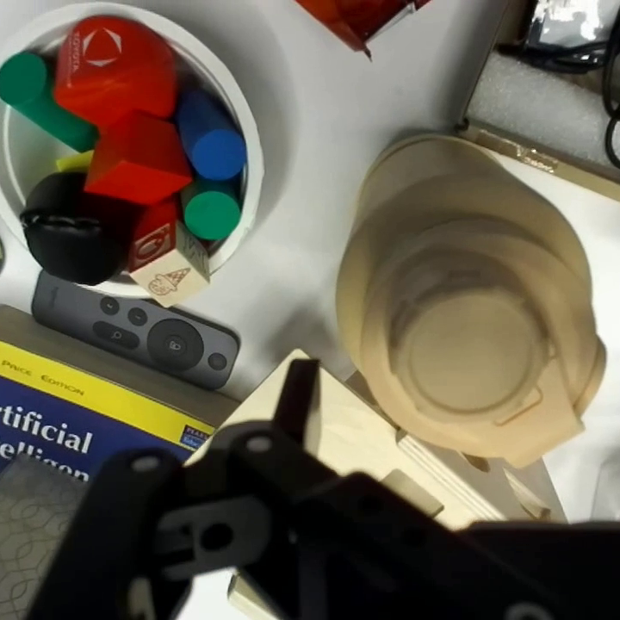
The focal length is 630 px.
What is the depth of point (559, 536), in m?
0.09
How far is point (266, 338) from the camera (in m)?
0.44
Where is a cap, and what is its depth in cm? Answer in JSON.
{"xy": [473, 350], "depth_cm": 15.9}
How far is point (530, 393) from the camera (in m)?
0.18
